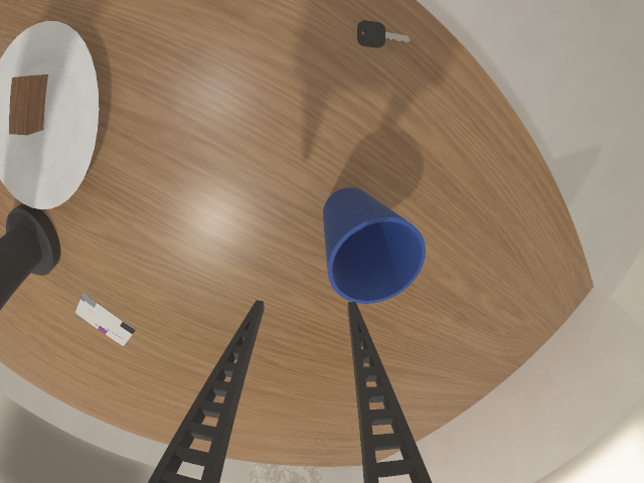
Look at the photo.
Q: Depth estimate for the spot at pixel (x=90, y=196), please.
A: 20.2cm
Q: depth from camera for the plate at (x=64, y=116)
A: 15.5cm
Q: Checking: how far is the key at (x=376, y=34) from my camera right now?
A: 17.6cm
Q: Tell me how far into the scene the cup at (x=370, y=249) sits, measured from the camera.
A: 24.1cm
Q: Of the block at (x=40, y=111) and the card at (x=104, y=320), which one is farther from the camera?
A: the card
